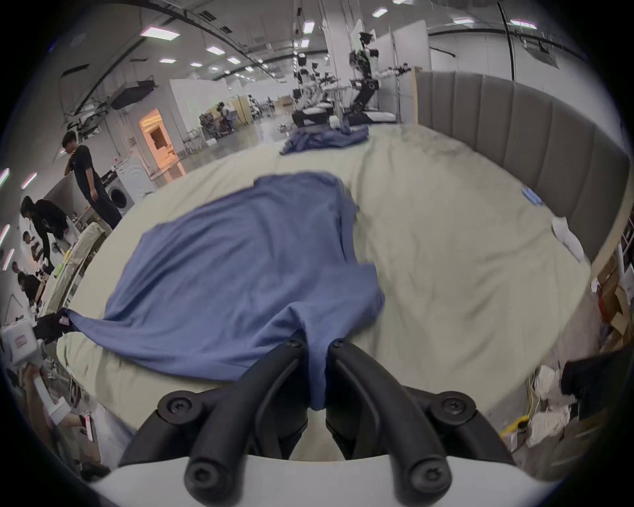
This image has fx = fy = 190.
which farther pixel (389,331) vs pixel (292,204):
pixel (292,204)
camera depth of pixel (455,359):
15 centimeters
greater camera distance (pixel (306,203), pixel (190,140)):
pixel (190,140)
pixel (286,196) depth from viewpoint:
39 centimeters
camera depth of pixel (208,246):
34 centimeters
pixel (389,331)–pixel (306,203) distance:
28 centimeters
